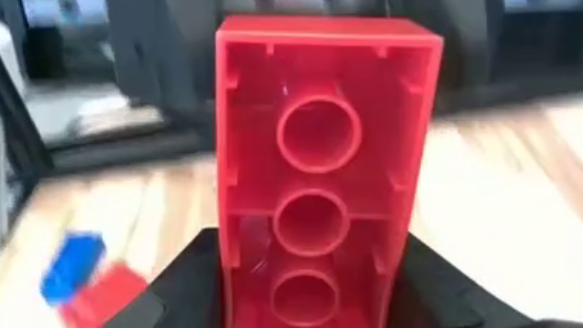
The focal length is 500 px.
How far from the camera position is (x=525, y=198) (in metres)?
0.408

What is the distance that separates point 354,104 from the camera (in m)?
0.079

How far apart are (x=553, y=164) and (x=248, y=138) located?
0.418 meters

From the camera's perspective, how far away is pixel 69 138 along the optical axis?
0.568 meters

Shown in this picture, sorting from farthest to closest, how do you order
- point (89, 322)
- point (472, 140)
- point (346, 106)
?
point (472, 140) → point (89, 322) → point (346, 106)

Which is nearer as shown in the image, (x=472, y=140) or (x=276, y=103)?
(x=276, y=103)

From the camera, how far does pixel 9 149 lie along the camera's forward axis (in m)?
0.506

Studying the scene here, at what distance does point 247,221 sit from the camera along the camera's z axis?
88 mm

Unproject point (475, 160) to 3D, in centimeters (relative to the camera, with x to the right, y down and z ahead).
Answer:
(15.8, -0.3, 45.4)

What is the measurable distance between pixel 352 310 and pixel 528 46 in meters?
0.114

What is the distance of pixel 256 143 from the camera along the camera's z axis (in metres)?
0.081

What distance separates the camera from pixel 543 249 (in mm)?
365

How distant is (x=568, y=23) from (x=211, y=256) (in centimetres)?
14.1

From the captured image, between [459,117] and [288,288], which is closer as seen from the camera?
[288,288]

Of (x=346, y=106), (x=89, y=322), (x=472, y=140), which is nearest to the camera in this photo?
(x=346, y=106)

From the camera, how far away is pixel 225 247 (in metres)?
0.083

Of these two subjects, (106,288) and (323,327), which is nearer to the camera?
(323,327)

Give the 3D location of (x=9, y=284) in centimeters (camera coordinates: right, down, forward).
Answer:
(-24.9, 10.7, 40.9)

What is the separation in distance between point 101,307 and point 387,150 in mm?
328

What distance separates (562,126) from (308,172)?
1.532 ft

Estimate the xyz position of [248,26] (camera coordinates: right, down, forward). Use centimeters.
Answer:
(-0.7, -2.1, 7.7)

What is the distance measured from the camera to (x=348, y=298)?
0.093 metres

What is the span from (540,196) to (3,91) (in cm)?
49.9
